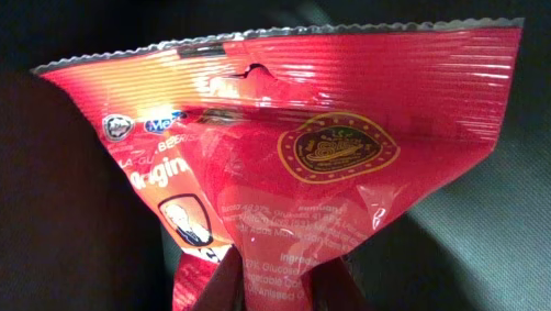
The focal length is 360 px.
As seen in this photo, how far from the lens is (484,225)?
11.5 cm

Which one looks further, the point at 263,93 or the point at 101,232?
the point at 101,232

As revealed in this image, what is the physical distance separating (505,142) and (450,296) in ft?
0.182

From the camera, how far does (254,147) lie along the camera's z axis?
0.285 feet

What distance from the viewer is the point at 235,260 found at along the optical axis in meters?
0.076

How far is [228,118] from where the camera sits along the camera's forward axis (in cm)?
9.6

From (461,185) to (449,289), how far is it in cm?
3.7

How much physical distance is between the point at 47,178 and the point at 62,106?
22mm

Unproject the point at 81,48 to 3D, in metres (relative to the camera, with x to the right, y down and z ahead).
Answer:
(-0.062, -0.034, 0.111)

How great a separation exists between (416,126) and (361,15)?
0.149 ft

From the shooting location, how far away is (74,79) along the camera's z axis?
0.330 feet

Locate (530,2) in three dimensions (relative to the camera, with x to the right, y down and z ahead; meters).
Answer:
(0.072, -0.043, 0.099)

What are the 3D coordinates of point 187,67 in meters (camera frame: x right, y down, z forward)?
(-0.023, -0.023, 0.093)

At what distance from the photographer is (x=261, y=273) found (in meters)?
0.073

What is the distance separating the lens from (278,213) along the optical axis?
0.247ft

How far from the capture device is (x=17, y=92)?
9.3 centimetres

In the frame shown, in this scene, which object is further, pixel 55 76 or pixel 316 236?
pixel 55 76

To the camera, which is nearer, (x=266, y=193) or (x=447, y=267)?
(x=266, y=193)

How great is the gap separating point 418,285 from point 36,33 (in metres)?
0.144

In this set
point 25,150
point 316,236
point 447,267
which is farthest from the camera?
point 447,267

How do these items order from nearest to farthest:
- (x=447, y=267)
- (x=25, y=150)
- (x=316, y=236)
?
(x=316, y=236) → (x=25, y=150) → (x=447, y=267)

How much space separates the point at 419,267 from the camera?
0.408 feet
